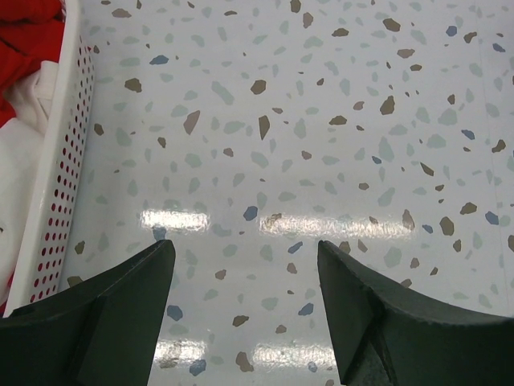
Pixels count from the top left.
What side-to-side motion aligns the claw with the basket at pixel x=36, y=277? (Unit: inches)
6 in to the left

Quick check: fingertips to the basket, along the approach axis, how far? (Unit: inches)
1 in

